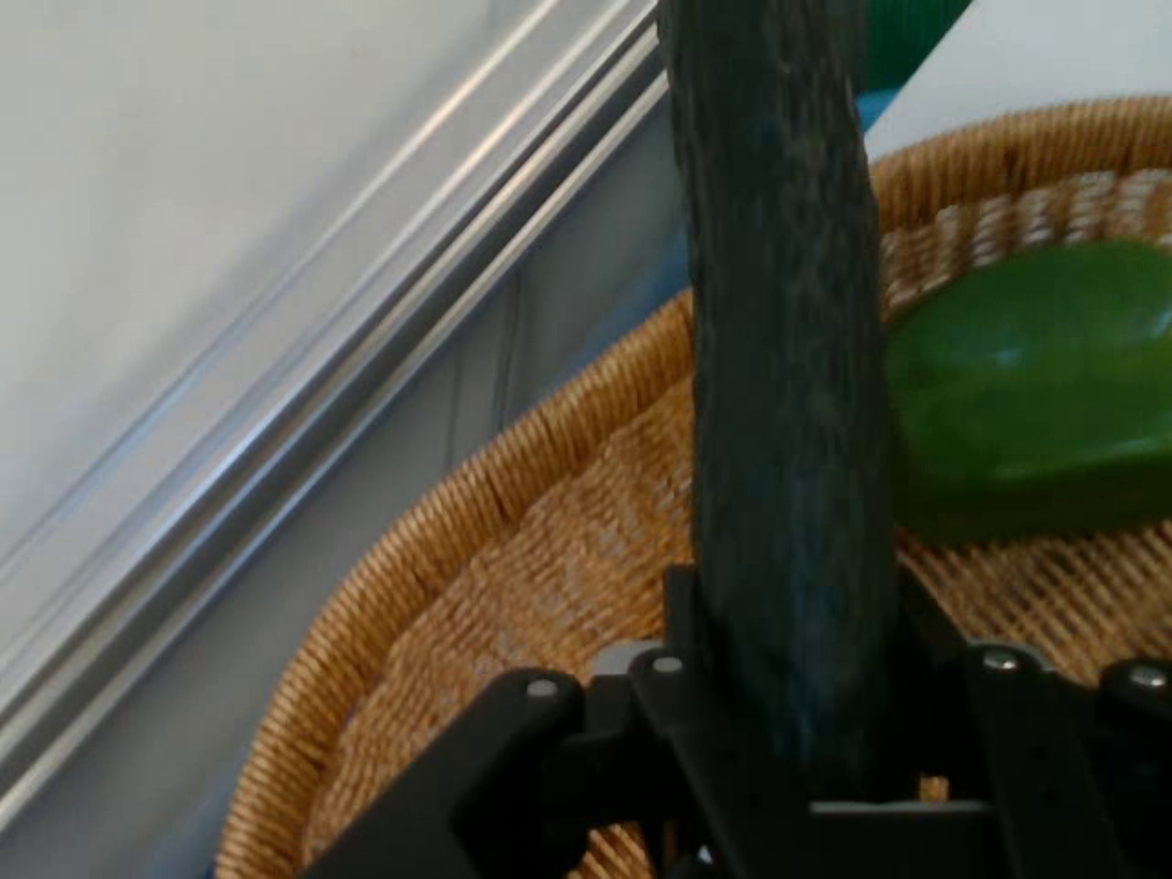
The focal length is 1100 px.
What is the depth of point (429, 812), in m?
0.111
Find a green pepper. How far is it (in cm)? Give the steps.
Pixel: (1031, 367)
Edges: (1025, 253), (1042, 531)
Size in the image = sqrt((1042 - 1025)^2 + (531 - 253)^2) = 279 px
Real size ≈ 7.5 cm
Depth = focal length * real size / size in the image = 1100 * 7.5 / 279 = 29.6 cm
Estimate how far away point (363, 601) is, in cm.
31.0
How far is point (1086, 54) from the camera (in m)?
0.430
